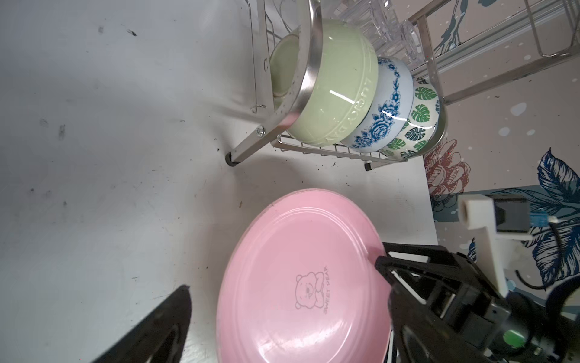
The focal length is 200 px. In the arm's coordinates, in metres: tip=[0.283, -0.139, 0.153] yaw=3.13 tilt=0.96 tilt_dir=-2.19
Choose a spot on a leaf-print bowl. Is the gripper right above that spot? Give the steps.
Leaf-print bowl: pixel (415, 134)
Going straight down, the gripper lands at: (193, 264)
Offset right in the image ≈ 0.246 m
Offset up in the image ≈ 0.157 m
Image right, in the arm's axes = (cos(yaw), sin(yaw)) = (cos(3.13), sin(3.13)) = (-1.000, 0.012)
Image up, in the arm's axes = (-sin(yaw), cos(yaw)) = (-0.012, -1.000)
Move = offset right × image right + offset up × image up = 0.246 × (-1.000, 0.012) + 0.157 × (-0.012, -1.000) = (-0.248, -0.154) m
Target = tip + move = (0.283, -0.139) + (-0.248, -0.154) = (0.035, -0.293) m
Distance to move = √((-0.248)² + (-0.154)²) = 0.292 m
Lined up (within 0.02 m)? 0.292 ≥ 0.02, so no
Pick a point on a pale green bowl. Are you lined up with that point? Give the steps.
Pale green bowl: pixel (339, 103)
Going straight down, the gripper lands at: (193, 264)
Offset right in the image ≈ 0.063 m
Offset up in the image ≈ 0.125 m
Image right, in the arm's axes = (cos(yaw), sin(yaw)) = (cos(3.13), sin(3.13)) = (-1.000, 0.012)
Image up, in the arm's axes = (-sin(yaw), cos(yaw)) = (-0.012, -1.000)
Move = offset right × image right + offset up × image up = 0.063 × (-1.000, 0.012) + 0.125 × (-0.012, -1.000) = (-0.065, -0.124) m
Target = tip + move = (0.283, -0.139) + (-0.065, -0.124) = (0.218, -0.263) m
Distance to move = √((-0.065)² + (-0.124)²) = 0.140 m
Lined up (within 0.02 m)? 0.140 ≥ 0.02, so no
